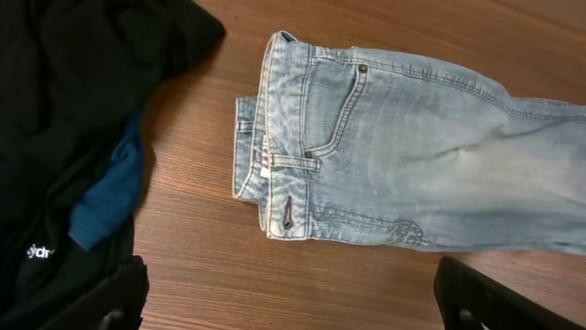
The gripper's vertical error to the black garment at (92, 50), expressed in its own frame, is 5 centimetres up.
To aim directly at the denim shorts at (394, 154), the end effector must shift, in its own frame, down.
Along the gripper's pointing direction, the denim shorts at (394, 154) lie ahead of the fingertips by 23 centimetres.
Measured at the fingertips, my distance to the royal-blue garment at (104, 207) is 25 centimetres.
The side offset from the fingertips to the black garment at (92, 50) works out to 17 centimetres to the left.
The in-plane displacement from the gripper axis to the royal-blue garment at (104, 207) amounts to 17 centimetres to the left and 8 centimetres down.
